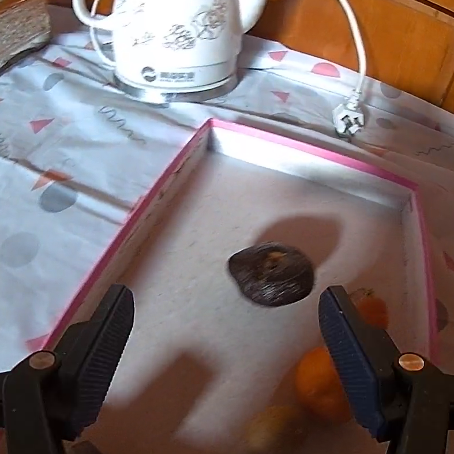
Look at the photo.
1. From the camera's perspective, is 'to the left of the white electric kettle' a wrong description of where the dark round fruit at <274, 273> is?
yes
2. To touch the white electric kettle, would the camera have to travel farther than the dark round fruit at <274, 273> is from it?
yes
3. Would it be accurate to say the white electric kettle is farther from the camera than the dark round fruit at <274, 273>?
yes
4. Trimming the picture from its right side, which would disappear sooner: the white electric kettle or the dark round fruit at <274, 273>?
the dark round fruit
